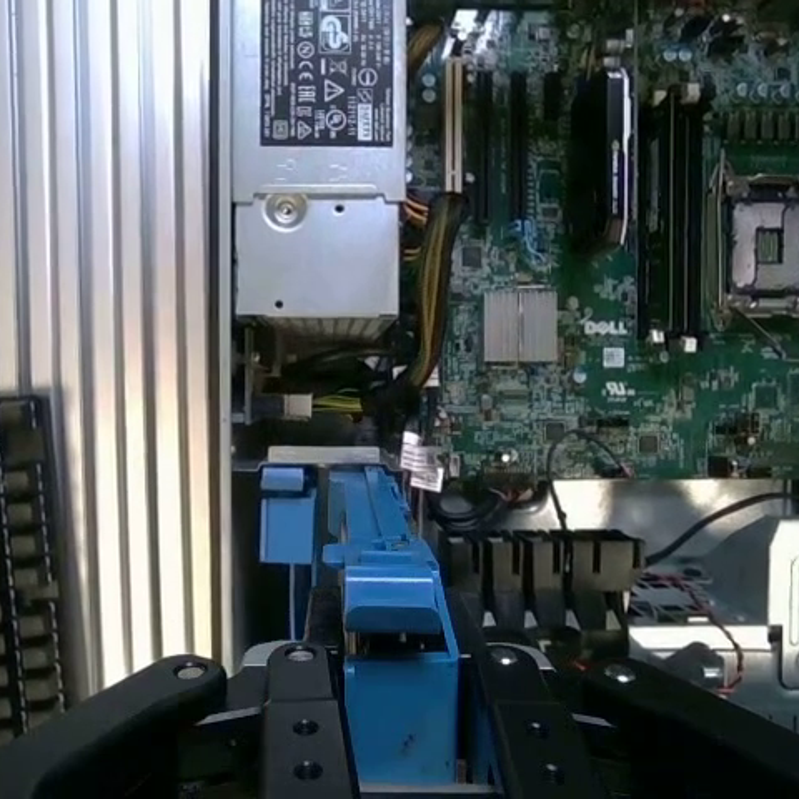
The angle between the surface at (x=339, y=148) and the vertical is 89°.
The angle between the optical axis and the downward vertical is 5°.
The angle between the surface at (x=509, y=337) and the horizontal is 2°.
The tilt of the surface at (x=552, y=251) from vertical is 86°.
